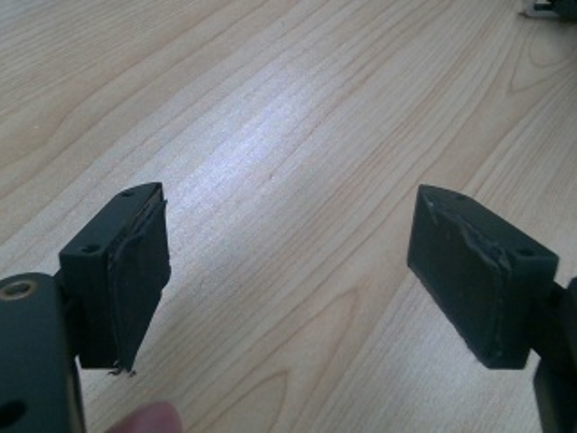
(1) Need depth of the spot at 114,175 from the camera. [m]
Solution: I'd say 0.142 m.
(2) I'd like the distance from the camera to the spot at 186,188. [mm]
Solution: It's about 147 mm away.
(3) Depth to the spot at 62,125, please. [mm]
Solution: Roughly 145 mm.
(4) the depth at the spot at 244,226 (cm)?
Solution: About 14.7 cm from the camera.
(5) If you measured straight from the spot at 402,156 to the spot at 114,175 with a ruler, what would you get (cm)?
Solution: The distance is about 12.1 cm.
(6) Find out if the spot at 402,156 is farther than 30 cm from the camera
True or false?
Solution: false
